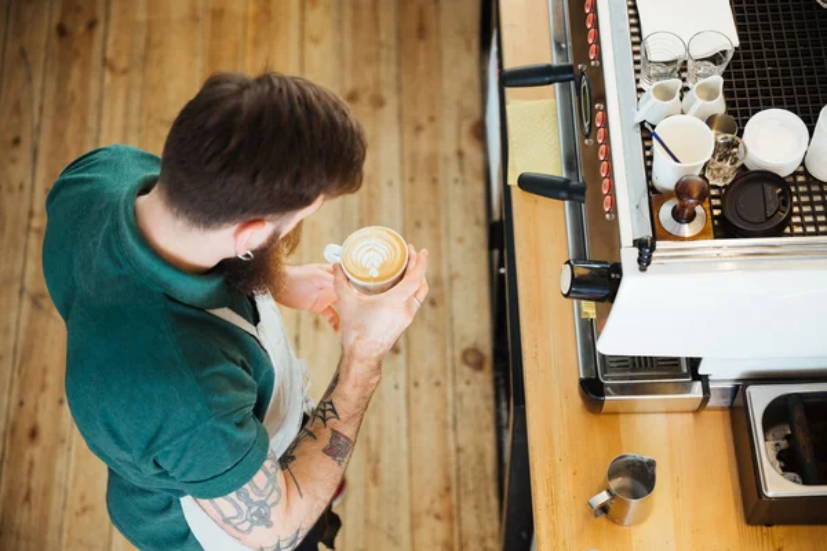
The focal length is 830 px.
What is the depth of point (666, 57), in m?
1.365
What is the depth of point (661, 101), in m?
1.308
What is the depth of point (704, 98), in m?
1.308
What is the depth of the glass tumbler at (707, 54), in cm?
136.3
